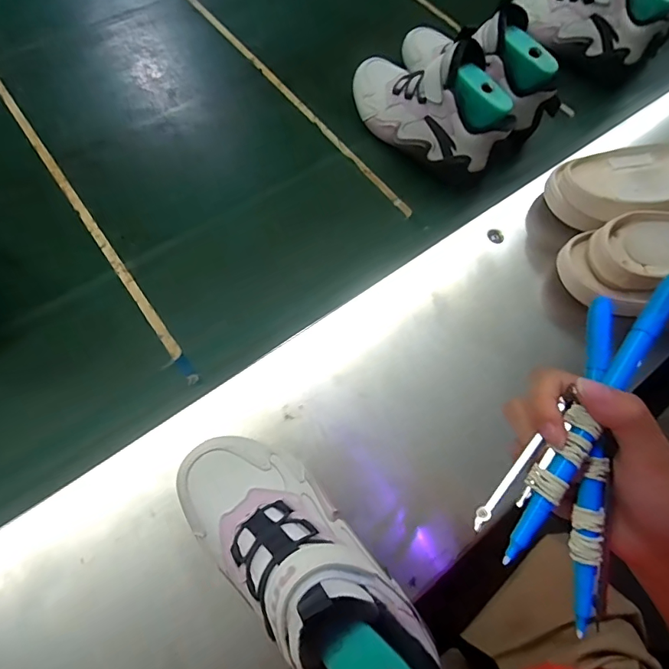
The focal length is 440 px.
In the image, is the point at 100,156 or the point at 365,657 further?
the point at 100,156

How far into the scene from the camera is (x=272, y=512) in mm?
298

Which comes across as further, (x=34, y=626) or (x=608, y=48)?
(x=608, y=48)

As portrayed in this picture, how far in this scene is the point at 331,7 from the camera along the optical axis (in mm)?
651

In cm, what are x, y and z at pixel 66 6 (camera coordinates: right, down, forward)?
(-40.0, -49.1, 65.4)

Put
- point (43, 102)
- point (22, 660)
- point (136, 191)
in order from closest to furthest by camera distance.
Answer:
point (22, 660), point (136, 191), point (43, 102)

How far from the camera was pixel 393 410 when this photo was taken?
0.397 meters

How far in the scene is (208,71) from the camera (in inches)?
23.64

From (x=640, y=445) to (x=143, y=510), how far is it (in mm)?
342

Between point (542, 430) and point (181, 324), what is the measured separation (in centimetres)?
35.3

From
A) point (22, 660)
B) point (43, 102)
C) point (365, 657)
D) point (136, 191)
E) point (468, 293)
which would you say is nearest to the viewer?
point (365, 657)

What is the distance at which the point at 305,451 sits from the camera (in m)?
0.372

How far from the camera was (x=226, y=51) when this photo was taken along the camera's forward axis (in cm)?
62.0

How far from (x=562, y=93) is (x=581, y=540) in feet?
2.127

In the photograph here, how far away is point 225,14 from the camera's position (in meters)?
0.658

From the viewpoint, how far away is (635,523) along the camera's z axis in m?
0.223

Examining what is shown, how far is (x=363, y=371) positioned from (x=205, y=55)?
0.518 meters

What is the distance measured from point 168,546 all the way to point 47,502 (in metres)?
0.106

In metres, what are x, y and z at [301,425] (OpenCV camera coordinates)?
(-0.029, 0.080, 0.382)

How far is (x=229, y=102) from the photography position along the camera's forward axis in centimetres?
57.9

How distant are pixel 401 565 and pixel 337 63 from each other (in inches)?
24.04

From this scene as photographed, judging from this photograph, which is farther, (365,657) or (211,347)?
(211,347)

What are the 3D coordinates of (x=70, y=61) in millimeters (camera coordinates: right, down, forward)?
(-364, -376, 602)
